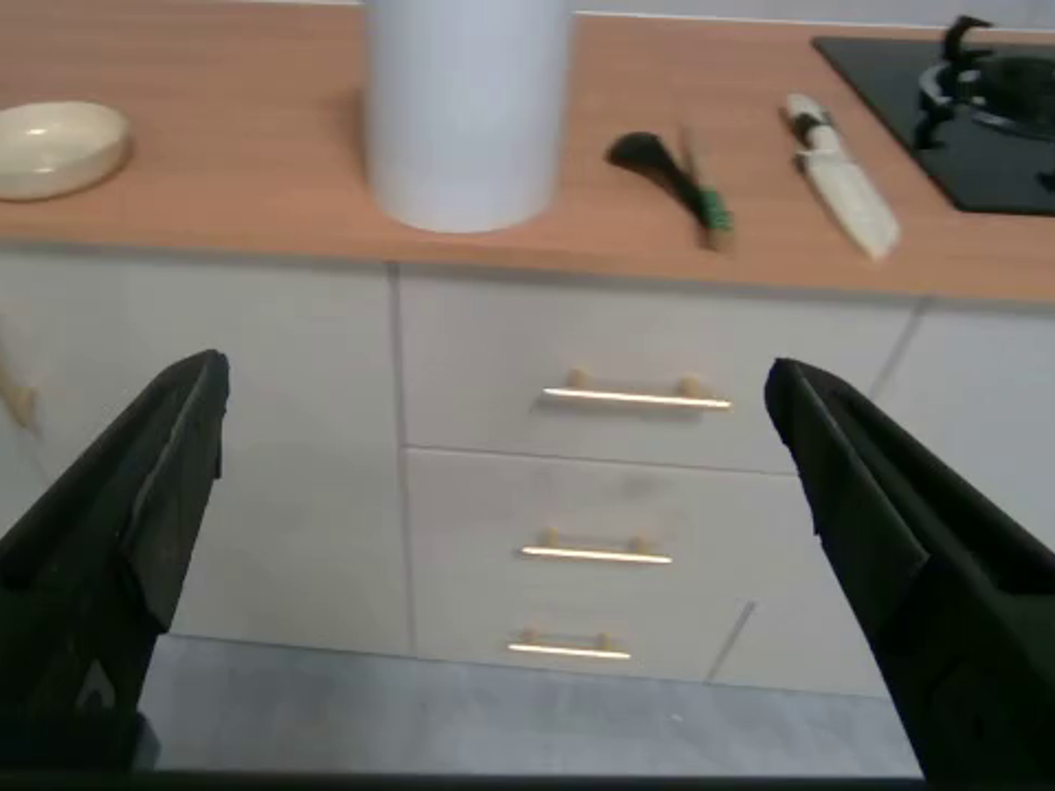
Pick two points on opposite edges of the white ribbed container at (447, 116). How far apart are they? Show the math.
Physical size ≈ 14.2 cm
Edge pixels: (365, 116), (563, 116)
Apparent size = 563 − 365 = 198 px
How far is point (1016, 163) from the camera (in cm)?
60.5
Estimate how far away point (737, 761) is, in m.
0.992
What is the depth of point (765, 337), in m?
0.569
